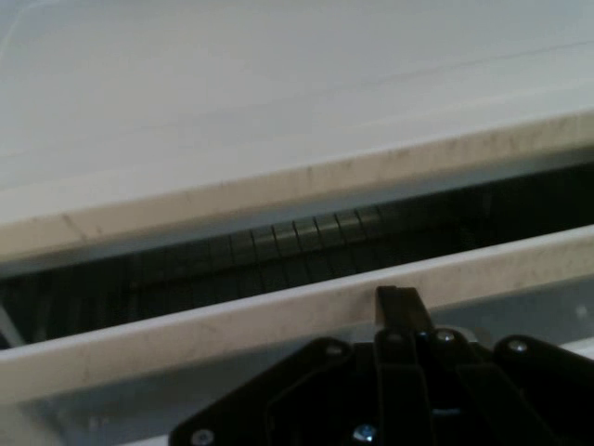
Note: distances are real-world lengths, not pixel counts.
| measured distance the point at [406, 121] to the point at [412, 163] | 2.1cm |
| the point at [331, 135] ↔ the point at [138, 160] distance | 8.2cm |
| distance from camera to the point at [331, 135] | 23.7cm |
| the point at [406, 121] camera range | 24.0cm |
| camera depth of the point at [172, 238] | 23.2cm |
